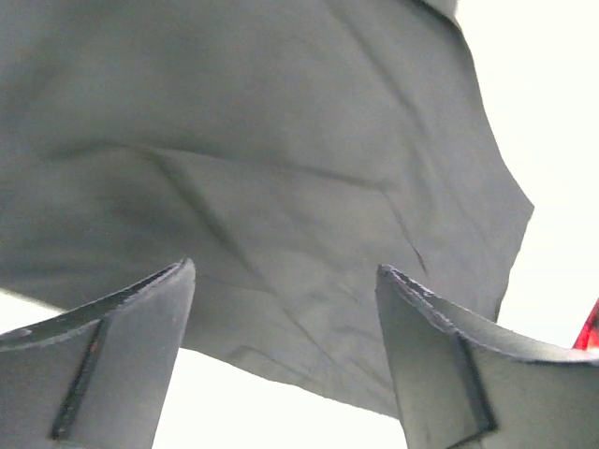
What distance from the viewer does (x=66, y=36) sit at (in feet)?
0.597

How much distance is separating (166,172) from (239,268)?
0.091 m

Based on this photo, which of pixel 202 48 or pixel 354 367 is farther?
pixel 354 367

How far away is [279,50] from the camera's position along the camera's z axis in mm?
252

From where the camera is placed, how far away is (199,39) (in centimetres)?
21.9

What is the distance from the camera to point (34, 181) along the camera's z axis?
189 millimetres

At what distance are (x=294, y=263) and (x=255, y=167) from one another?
0.301ft

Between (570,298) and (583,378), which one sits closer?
(583,378)

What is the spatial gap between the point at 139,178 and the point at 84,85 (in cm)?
5.6

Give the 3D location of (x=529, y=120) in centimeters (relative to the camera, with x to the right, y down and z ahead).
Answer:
(31.3, -14.5, 49.1)

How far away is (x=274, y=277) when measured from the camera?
0.993ft

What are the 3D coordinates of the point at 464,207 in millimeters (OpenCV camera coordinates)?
(206, -24, 452)

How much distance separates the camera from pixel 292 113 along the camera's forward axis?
271mm

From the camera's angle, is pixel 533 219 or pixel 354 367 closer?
pixel 354 367

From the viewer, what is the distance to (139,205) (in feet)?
0.730

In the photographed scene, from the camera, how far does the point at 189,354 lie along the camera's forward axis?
27.6 cm

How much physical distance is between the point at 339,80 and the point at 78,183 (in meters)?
0.200
